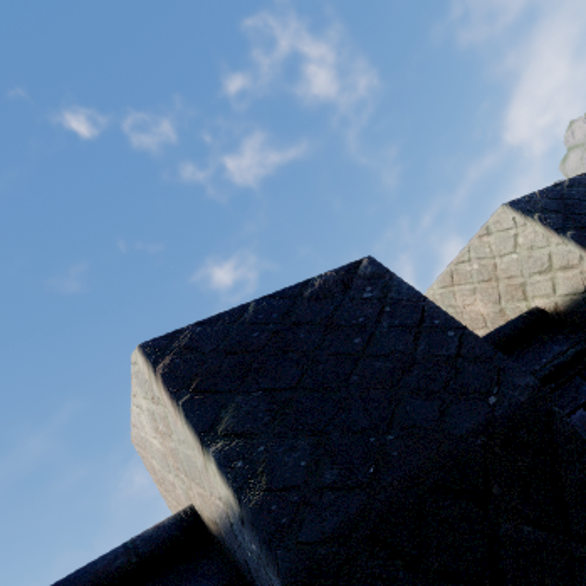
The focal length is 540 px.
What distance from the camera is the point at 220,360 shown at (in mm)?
2301

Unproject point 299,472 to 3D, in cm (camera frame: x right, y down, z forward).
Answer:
(3, 63, 188)

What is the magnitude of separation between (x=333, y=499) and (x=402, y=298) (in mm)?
1162

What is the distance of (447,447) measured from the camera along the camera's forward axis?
6.44 ft

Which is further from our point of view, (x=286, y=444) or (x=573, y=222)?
(x=573, y=222)

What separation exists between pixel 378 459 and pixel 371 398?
0.28 metres

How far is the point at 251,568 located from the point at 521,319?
234 centimetres

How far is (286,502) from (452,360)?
0.98m

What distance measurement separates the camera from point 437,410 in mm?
2092

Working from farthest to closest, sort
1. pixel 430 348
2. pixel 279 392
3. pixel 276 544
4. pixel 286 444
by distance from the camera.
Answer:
1. pixel 430 348
2. pixel 279 392
3. pixel 286 444
4. pixel 276 544

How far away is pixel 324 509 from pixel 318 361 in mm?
676

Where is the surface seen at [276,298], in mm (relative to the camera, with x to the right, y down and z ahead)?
(-69, 30, 2634)

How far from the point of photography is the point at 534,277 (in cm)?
343

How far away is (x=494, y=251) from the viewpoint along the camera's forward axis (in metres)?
3.66

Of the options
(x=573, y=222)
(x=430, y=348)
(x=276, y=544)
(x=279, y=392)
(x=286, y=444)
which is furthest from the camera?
(x=573, y=222)

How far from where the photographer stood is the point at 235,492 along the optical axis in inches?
71.9

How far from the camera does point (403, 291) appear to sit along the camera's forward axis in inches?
106

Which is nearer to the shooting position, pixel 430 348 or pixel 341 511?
pixel 341 511

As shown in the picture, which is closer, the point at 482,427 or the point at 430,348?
the point at 482,427

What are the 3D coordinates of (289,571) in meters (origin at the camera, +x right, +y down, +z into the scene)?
(0.00, 0.85, 1.63)

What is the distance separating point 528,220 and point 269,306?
1.89m

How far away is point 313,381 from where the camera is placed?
7.24ft

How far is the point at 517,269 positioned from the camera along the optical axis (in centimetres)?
353
